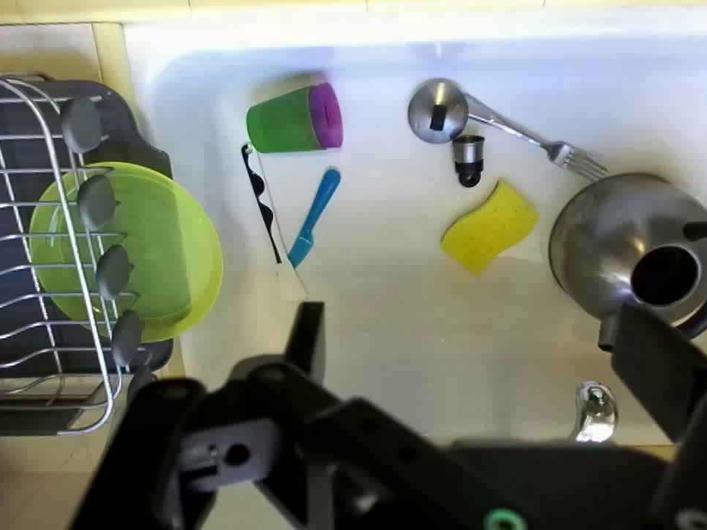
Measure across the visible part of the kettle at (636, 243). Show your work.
True span ≈ 24.3 cm
Edge pixels: (595, 181), (698, 335)
Apparent span = √((698 − 595)² + (335 − 181)²) = 185 px
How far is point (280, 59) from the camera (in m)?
0.646
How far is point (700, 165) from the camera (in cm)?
68.7
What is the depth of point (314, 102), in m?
0.615
